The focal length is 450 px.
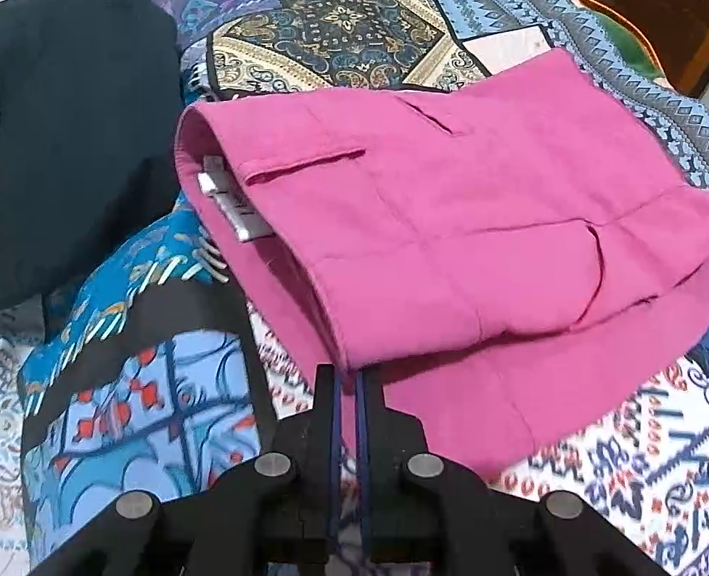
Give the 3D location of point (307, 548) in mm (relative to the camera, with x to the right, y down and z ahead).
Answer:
(-8, 45, 68)

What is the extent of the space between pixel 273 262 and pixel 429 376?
6.8cm

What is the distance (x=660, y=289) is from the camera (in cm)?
18.3

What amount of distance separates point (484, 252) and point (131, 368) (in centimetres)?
14.0

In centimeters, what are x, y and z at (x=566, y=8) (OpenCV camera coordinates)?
(25.0, -32.2, 40.3)

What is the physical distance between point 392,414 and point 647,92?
16.68 inches

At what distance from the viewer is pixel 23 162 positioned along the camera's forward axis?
0.846ft

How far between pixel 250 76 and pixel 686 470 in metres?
0.342

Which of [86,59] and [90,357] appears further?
[86,59]

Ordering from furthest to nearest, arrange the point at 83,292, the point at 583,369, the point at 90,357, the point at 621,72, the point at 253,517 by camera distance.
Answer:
the point at 621,72
the point at 83,292
the point at 90,357
the point at 583,369
the point at 253,517

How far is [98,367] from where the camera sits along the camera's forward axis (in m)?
0.166

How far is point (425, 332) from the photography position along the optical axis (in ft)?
0.455

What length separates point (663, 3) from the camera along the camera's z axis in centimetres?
133.6

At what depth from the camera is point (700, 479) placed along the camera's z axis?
109mm

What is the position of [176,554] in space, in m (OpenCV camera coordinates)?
(-0.031, 0.048, 0.064)

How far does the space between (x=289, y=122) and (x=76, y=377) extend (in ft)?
0.483

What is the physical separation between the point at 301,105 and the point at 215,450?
0.138m

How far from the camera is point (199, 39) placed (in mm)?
349

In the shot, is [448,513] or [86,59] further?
[86,59]

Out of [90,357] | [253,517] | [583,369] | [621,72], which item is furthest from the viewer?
[621,72]

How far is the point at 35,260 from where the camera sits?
0.236m

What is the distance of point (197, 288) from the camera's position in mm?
166

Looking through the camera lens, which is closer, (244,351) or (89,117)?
(244,351)
